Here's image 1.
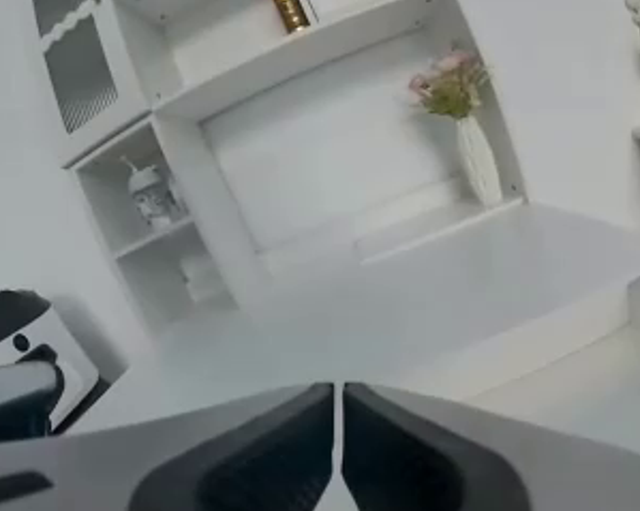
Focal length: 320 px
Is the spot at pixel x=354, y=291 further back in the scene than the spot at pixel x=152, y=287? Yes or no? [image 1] No.
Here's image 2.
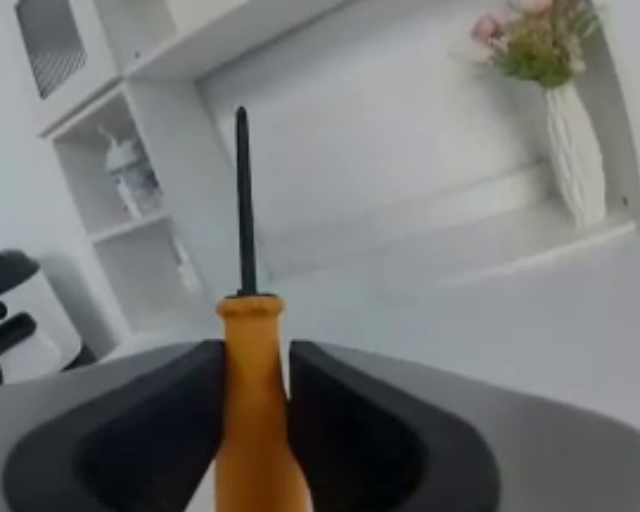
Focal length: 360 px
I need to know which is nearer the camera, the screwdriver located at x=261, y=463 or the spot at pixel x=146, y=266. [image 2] The screwdriver located at x=261, y=463.
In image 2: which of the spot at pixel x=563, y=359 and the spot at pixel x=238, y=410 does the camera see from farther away The spot at pixel x=563, y=359.
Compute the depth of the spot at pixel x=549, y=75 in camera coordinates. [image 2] 0.415 m.
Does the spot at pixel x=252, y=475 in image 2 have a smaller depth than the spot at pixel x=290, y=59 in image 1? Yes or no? Yes.
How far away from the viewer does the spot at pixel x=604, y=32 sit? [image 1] 0.662 m.
